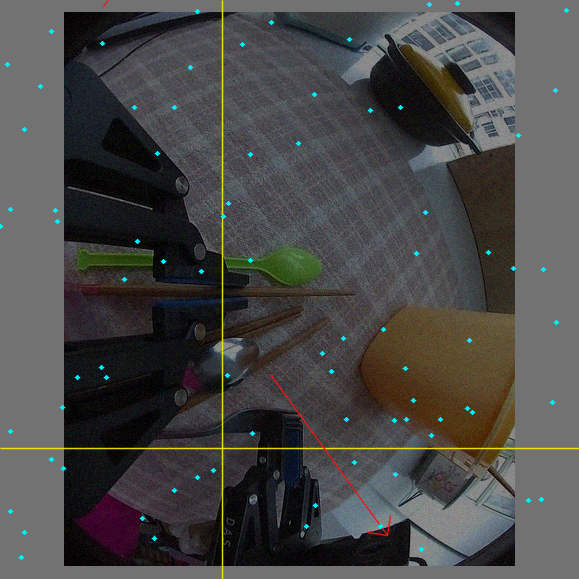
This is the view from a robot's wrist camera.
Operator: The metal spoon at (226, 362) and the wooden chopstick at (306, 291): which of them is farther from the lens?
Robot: The wooden chopstick
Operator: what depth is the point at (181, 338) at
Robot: 7.0 centimeters
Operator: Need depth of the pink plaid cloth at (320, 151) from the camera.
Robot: 14.6 centimeters
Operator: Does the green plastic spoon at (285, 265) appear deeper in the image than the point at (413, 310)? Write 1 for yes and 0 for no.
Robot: 0
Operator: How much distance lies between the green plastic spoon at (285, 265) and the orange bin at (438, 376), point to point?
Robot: 12.3 centimeters
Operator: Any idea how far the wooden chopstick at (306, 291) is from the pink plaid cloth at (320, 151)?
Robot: 11.4 centimeters
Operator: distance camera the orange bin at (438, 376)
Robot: 10.5 centimeters
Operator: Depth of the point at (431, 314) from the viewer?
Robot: 15.6 centimeters
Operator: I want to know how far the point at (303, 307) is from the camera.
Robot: 15.1 centimeters
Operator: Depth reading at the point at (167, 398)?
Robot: 5.8 centimeters
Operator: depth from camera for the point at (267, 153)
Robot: 13.1 centimeters
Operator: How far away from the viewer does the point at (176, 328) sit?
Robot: 7.1 centimeters
